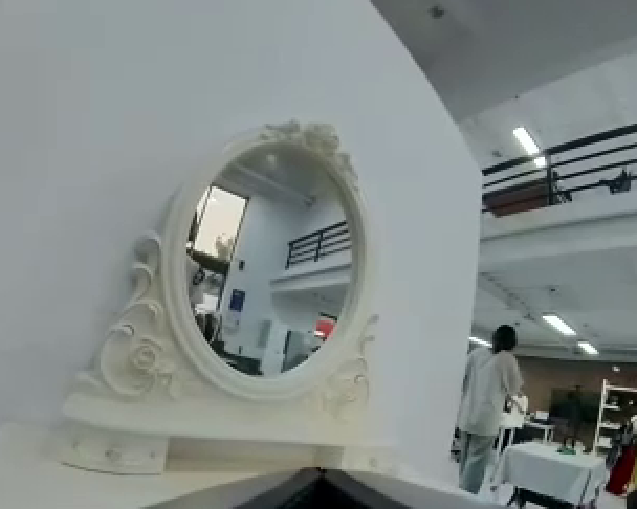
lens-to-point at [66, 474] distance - 32.3 centimeters
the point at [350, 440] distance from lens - 63.7 centimeters
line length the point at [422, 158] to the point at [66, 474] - 132.7 centimeters
